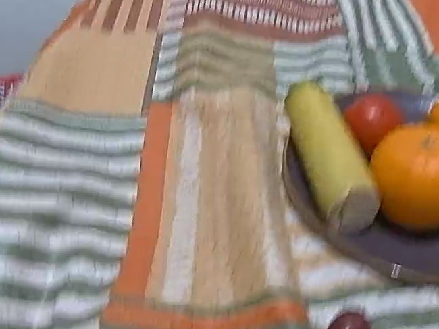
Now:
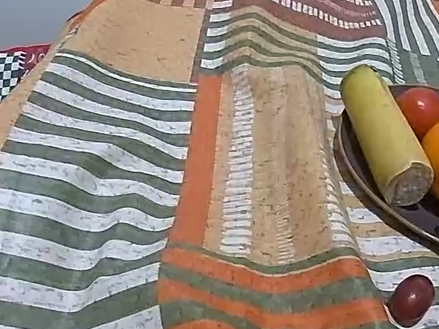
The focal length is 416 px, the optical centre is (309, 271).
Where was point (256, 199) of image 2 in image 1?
[200, 239]
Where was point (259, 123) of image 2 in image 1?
[205, 155]
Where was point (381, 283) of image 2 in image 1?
[320, 321]
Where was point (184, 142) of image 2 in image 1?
[133, 182]
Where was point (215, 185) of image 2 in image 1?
[161, 227]
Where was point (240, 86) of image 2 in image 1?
[188, 115]
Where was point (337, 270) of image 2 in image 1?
[271, 313]
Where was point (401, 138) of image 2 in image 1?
[342, 160]
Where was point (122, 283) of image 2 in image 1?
out of view
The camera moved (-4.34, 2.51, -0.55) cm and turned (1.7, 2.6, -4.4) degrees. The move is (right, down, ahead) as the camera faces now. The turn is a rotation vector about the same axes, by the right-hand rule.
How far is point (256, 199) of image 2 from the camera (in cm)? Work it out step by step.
In image 1: (200, 239)
Lens distortion: small
Corrected for the turn = (200, 239) rotated by (-1.7, -2.6, 4.4) degrees = (182, 242)
Disparity in x = 182 - 256 = -74 px
Pixels from centre = 182 - 309 = -127 px
Depth = (focal length · move right - pixels from centre · move ahead) / disparity = (416 · (-4.34) - (-127) · (-0.55)) / (-74) = (-1805.44 - 69.85) / (-74) = -1875.29 / (-74) = 25.3 cm
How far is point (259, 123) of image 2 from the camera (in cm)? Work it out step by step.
In image 1: (205, 155)
Lens distortion: too large to triangulate
Depth ≈ 28.2 cm
